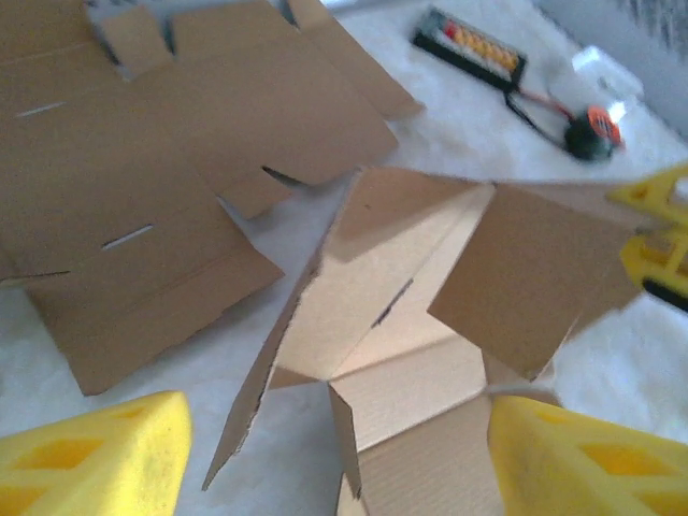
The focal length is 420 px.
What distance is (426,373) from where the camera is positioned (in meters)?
0.312

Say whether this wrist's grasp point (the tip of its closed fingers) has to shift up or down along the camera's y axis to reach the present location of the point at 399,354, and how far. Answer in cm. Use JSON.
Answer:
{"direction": "down", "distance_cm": 3.2}

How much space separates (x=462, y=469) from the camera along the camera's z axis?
11.56 inches

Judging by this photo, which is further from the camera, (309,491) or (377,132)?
(377,132)

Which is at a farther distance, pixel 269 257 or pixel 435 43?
pixel 435 43

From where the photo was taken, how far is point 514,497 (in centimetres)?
8.3

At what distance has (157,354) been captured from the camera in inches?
10.88

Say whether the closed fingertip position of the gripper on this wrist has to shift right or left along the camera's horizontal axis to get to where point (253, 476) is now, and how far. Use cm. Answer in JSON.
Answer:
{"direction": "left", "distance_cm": 5.4}

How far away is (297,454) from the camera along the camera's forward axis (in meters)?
0.280

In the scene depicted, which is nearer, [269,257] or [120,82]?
[269,257]

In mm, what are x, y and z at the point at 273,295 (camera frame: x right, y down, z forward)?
(-49, 26, 327)

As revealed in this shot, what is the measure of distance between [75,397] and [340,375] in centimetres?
16.8

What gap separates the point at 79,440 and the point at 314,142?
0.364m

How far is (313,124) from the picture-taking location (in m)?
0.416

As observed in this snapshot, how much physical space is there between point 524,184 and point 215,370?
230 mm

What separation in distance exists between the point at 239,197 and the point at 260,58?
179 millimetres

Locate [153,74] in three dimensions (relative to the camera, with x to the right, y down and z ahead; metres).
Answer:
(-0.172, -0.175, 0.392)

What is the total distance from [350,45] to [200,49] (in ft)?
0.554

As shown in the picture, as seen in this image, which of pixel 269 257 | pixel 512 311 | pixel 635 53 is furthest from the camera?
pixel 635 53

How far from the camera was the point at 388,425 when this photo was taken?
29.1 centimetres

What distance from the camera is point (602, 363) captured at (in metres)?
0.371

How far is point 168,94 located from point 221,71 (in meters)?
0.060

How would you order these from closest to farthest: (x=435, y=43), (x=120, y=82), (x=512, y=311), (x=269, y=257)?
(x=512, y=311), (x=269, y=257), (x=120, y=82), (x=435, y=43)

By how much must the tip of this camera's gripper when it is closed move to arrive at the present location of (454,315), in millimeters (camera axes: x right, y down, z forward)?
(40, -15, 55)

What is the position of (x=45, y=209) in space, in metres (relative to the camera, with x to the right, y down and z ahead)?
(-0.218, -0.039, 0.313)

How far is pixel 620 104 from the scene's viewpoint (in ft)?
1.657

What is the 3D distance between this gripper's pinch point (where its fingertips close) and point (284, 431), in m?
0.210
